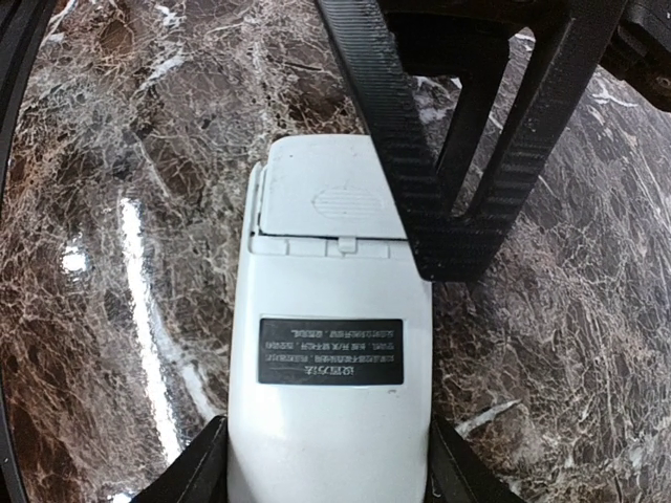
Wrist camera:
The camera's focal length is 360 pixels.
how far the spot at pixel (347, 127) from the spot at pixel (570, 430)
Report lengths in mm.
approximately 155 millimeters
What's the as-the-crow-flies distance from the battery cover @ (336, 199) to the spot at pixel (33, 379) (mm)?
approximately 121 millimeters
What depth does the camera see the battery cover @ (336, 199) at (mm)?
approximately 99 millimeters
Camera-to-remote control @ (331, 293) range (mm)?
approximately 92 millimeters
